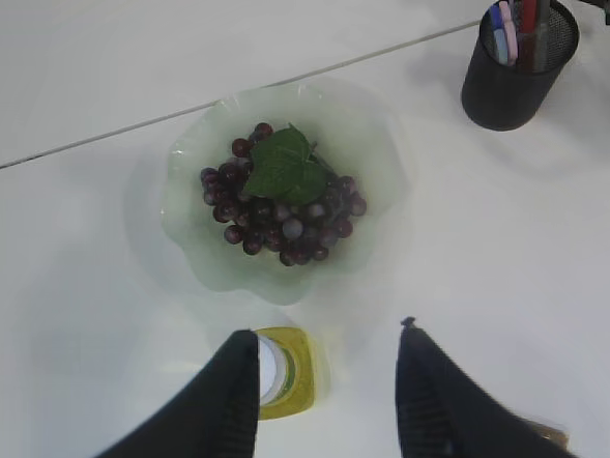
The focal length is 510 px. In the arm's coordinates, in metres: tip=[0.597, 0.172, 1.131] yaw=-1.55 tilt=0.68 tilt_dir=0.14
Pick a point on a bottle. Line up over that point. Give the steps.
Bottle: at (287, 367)
Going straight down, the gripper lands at: (357, 386)
Offset right in the picture ≈ -0.038 m
Offset up in the picture ≈ 0.009 m
Picture right, in the arm's axes = (cos(yaw), sin(yaw)) = (cos(-1.55), sin(-1.55)) = (0.021, -1.000)
Picture up, in the arm's axes = (-sin(yaw), cos(yaw)) = (1.000, 0.021)
Move = offset right × picture right + offset up × picture up = -0.038 × (0.021, -1.000) + 0.009 × (1.000, 0.021) = (0.008, 0.038) m
Target = tip + move = (0.597, 0.172) + (0.008, 0.038) = (0.605, 0.210) m
Length of the move = √(0.008² + 0.038²) = 0.039 m
Lined up before moving (within 0.02 m)? 0.039 ≥ 0.02, so no
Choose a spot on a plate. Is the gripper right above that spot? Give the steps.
Plate: at (187, 171)
Going straight down, the gripper lands at: (357, 386)
Offset right in the picture ≈ -0.165 m
Offset up in the picture ≈ 0.205 m
Picture right, in the arm's axes = (cos(yaw), sin(yaw)) = (cos(-1.55), sin(-1.55)) = (0.021, -1.000)
Picture up, in the arm's axes = (-sin(yaw), cos(yaw)) = (1.000, 0.021)
Move = offset right × picture right + offset up × picture up = -0.165 × (0.021, -1.000) + 0.205 × (1.000, 0.021) = (0.202, 0.169) m
Target = tip + move = (0.597, 0.172) + (0.202, 0.169) = (0.799, 0.341) m
Length of the move = √(0.202² + 0.169²) = 0.263 m
Lined up (within 0.02 m)? 0.263 ≥ 0.02, so no
